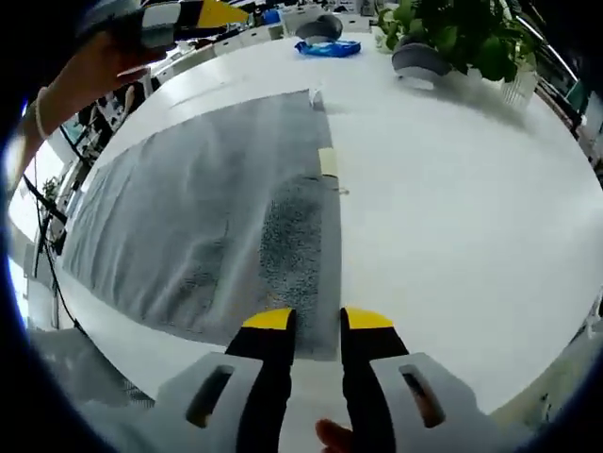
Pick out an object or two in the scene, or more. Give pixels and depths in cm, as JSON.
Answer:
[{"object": "white table", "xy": [452, 189], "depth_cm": 15.6}, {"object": "small pale tag", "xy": [329, 161], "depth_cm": 18.6}]

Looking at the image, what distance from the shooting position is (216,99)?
31.9 cm

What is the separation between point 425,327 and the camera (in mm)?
108

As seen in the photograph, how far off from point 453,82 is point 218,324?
580mm

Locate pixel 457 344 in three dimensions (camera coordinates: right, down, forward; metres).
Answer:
(0.107, 0.091, 0.095)

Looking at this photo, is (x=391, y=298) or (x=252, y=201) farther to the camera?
(x=252, y=201)

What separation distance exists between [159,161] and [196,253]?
205mm

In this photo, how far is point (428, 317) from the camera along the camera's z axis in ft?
0.363

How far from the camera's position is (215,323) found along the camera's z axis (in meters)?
0.125

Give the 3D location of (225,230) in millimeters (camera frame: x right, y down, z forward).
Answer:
(-75, 9, 162)

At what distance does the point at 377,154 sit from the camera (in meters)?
0.185

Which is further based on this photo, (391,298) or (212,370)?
(391,298)

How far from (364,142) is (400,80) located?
223 mm

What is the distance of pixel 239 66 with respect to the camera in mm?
437

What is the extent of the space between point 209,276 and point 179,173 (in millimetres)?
156

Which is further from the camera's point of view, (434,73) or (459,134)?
(434,73)

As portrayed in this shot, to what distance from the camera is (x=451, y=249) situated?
0.131 m

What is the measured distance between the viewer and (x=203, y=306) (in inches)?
5.16
